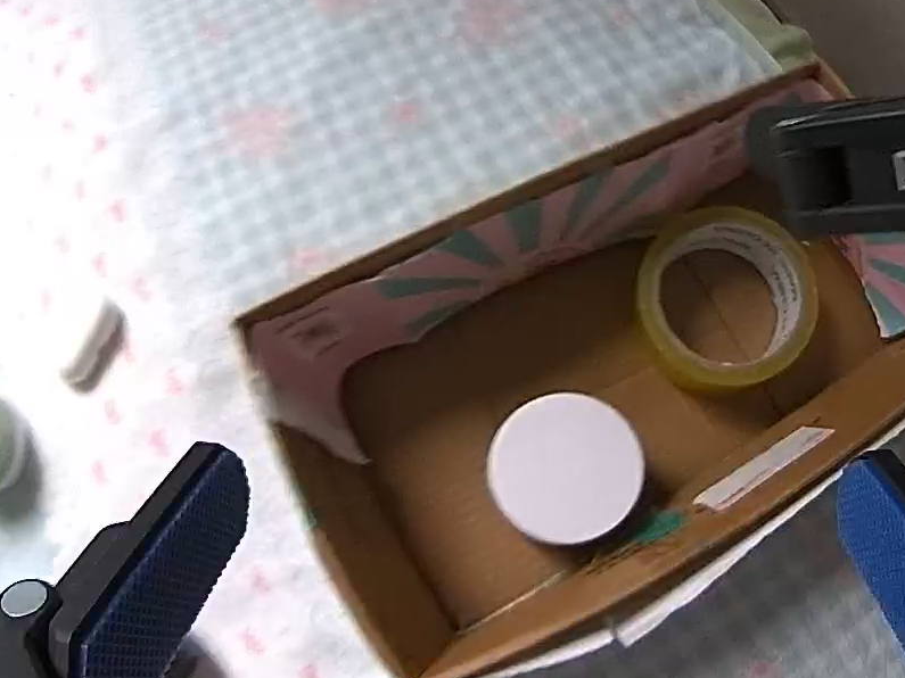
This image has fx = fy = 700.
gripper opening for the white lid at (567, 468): 7.1 cm
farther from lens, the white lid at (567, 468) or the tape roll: the tape roll
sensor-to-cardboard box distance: 32.2 cm
